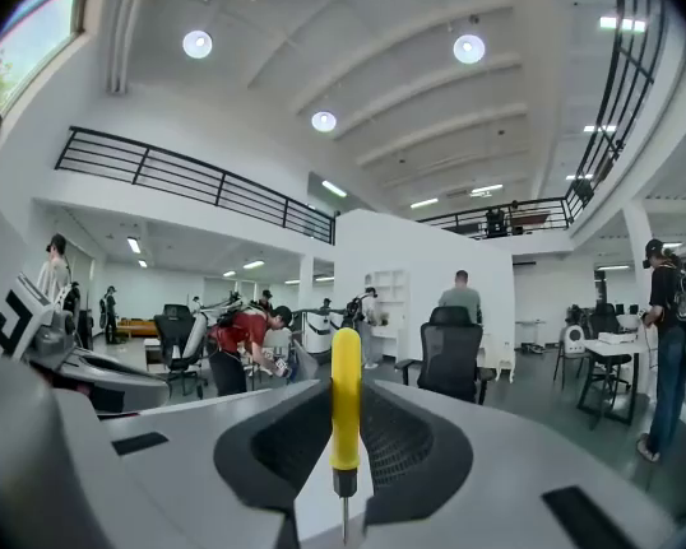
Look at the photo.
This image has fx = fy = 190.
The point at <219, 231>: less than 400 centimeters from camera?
Yes
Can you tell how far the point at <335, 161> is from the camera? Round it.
Approx. 519 centimeters
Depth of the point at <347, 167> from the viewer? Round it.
Approx. 551 centimeters
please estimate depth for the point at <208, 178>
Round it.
Approx. 291 centimeters
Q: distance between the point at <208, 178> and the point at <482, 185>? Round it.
Approx. 752 centimeters
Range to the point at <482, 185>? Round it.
Approx. 528 centimeters
